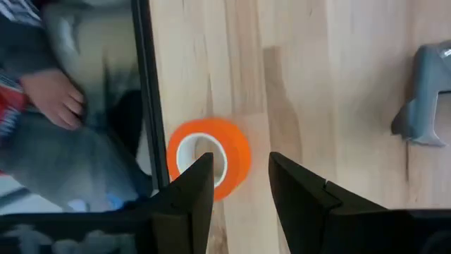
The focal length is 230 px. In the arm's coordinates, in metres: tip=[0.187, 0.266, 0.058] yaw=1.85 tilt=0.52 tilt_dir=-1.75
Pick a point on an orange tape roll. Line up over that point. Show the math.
Orange tape roll: pixel (238, 154)
Where the gripper would land: (279, 141)
Error right in the image ≈ -0.024 m
Error up in the image ≈ -0.007 m
Image right, in the arm's axes = (cos(yaw), sin(yaw)) = (cos(1.85), sin(1.85)) = (-0.276, 0.961)
Image up, in the arm's axes = (-sin(yaw), cos(yaw)) = (-0.961, -0.276)
Move = error right × image right + error up × image up = -0.024 × (-0.276, 0.961) + (-0.007) × (-0.961, -0.276) = (0.013, -0.021) m
Target = tip + move = (0.187, 0.266) + (0.013, -0.021) = (0.200, 0.245) m
Length of the move = √(0.013² + (-0.021)²) = 0.025 m
Lined up before the move (within 0.02 m)? 0.025 ≥ 0.02, so no
